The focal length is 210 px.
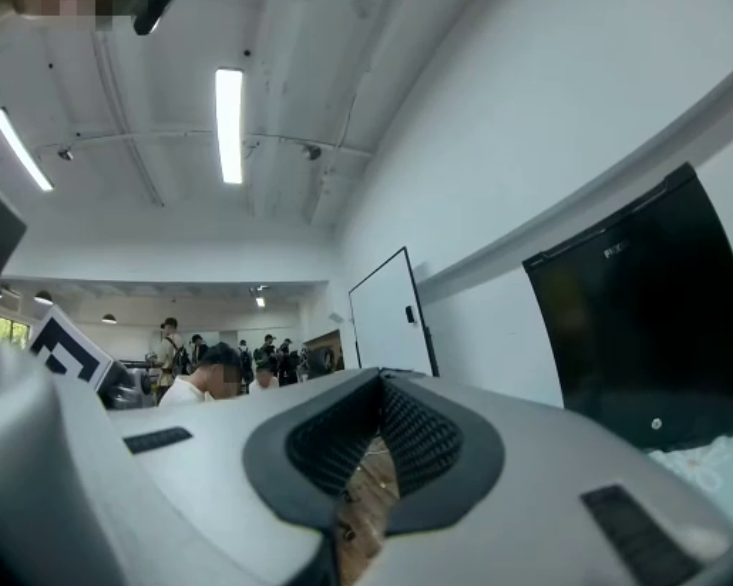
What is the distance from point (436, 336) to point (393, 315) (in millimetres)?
381

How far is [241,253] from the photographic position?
2.77 meters

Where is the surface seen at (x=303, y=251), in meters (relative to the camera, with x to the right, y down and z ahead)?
(-0.944, -0.616, 3.123)

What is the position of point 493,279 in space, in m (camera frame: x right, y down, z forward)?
(0.736, -0.065, 1.133)

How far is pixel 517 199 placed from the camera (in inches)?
31.47

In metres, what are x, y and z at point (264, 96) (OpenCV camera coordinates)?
(-0.923, -1.657, 1.309)

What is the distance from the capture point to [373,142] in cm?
187.9

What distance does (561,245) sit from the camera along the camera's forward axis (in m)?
0.33

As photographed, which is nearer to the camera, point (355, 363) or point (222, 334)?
point (355, 363)

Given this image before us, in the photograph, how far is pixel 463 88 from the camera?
89.9 cm

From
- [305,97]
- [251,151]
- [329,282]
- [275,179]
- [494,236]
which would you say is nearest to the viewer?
[494,236]

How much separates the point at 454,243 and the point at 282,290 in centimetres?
493.3

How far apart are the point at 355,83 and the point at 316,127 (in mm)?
618

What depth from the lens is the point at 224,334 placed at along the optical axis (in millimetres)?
5043

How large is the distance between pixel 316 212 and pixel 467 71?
98.50 inches

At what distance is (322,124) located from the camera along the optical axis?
5.790ft

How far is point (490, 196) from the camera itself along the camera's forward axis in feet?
3.05

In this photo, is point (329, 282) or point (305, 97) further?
point (329, 282)

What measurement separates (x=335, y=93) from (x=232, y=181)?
4.242 ft

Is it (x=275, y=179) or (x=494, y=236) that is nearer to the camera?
(x=494, y=236)

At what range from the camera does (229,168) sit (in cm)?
160.4

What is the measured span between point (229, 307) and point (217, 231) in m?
3.19

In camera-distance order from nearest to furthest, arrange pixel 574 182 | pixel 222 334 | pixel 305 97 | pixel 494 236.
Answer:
pixel 574 182
pixel 494 236
pixel 305 97
pixel 222 334
